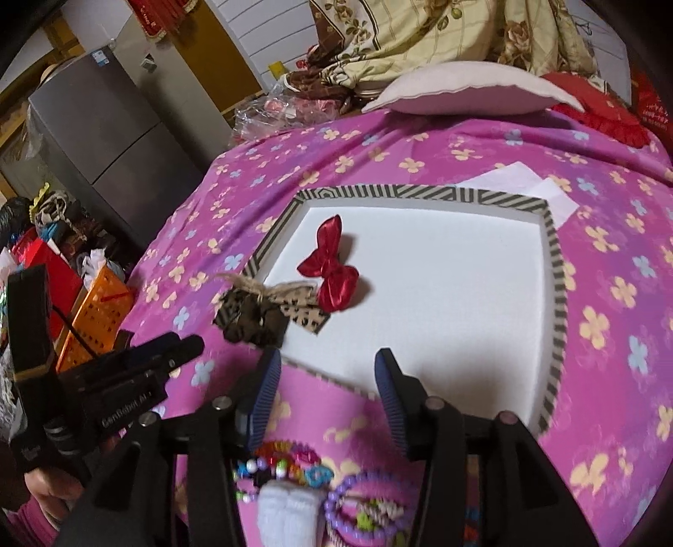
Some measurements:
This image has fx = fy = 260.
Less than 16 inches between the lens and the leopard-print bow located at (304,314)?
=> Yes.
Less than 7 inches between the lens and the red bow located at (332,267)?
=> No.
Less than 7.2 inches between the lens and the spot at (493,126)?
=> No.
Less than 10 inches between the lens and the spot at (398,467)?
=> Yes.
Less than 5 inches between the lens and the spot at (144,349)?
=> No.
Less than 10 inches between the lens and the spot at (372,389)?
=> Yes.
